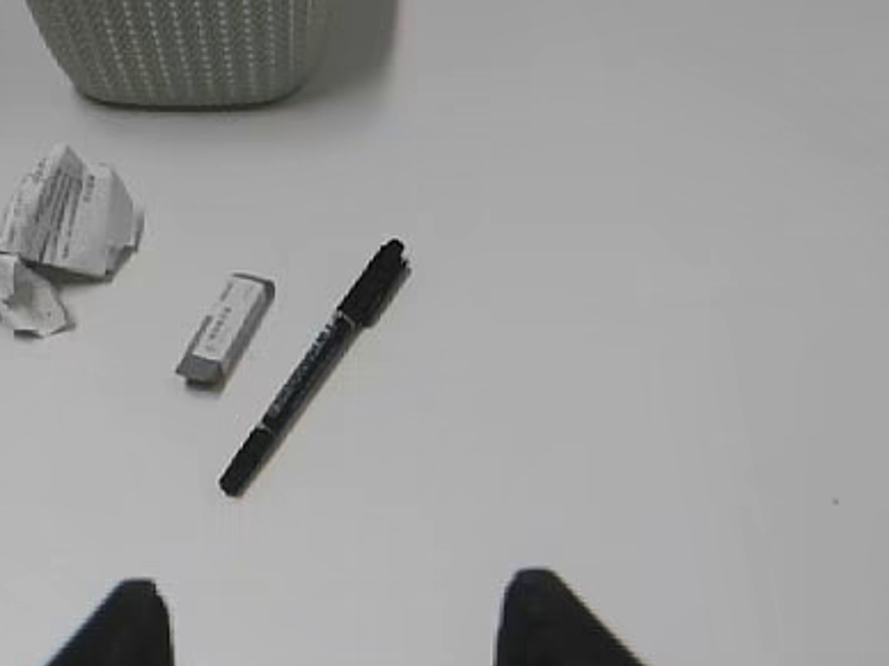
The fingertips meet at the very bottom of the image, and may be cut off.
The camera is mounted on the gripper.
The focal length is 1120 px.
Input: Please tell me if, in the camera image, the end effector must shift up or down to be aimed at the basket at [163, 12].
Output: up
Input: how much distance between gripper fingers and the black pen at [367, 298]
Give it in metres. Just the number.
Output: 0.336
Input: With 1 m more along my pointing direction, would I still be short of the basket at [163, 12]?
Output: no
